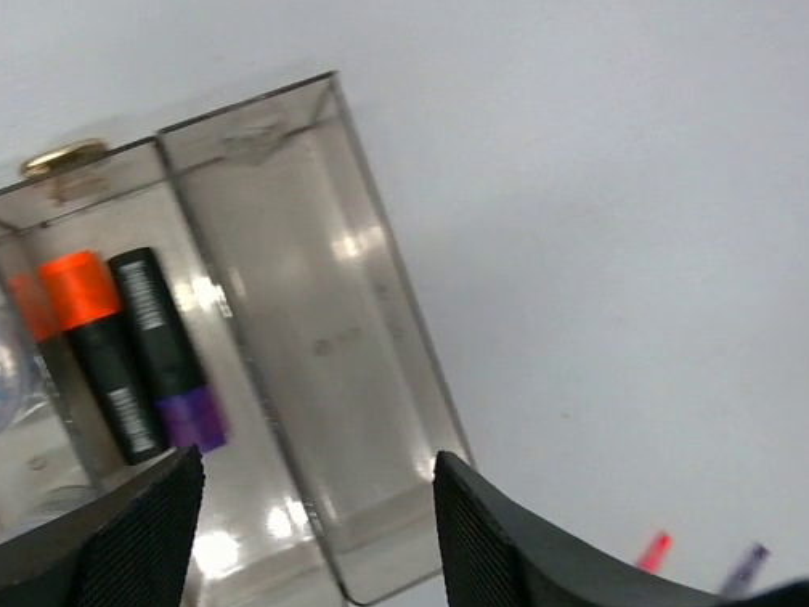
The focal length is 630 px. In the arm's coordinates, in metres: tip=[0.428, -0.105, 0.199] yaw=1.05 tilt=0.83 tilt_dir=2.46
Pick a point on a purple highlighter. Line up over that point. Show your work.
Purple highlighter: pixel (166, 350)
Where the gripper would land: (272, 396)
Gap right in the picture ≈ -0.052 m
Gap up in the picture ≈ 0.024 m
Picture right, in the arm's axes = (cos(yaw), sin(yaw)) = (cos(1.05), sin(1.05)) = (0.498, 0.867)
Picture up, in the arm's axes = (-sin(yaw), cos(yaw)) = (-0.867, 0.498)
Move = gap right · picture right + gap up · picture up = -0.052 · (0.498, 0.867) + 0.024 · (-0.867, 0.498) = (-0.047, -0.033) m
Goal = tip + move = (0.428, -0.105) + (-0.047, -0.033) = (0.381, -0.138) m
Distance to move = √((-0.047)² + (-0.033)²) = 0.057 m
Lined up before moving (within 0.02 m)? 0.057 ≥ 0.02, so no
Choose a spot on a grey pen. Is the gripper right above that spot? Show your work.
Grey pen: pixel (743, 570)
Where the gripper would land: (272, 396)
Gap right in the picture ≈ 0.299 m
Gap up in the picture ≈ -0.114 m
Picture right, in the arm's axes = (cos(yaw), sin(yaw)) = (cos(1.05), sin(1.05)) = (0.498, 0.867)
Picture up, in the arm's axes = (-sin(yaw), cos(yaw)) = (-0.867, 0.498)
Move = gap right · picture right + gap up · picture up = 0.299 · (0.498, 0.867) + (-0.114) · (-0.867, 0.498) = (0.248, 0.202) m
Goal = tip + move = (0.428, -0.105) + (0.248, 0.202) = (0.676, 0.097) m
Distance to move = √(0.248² + 0.202²) = 0.320 m
Lined up (within 0.02 m)? 0.320 ≥ 0.02, so no
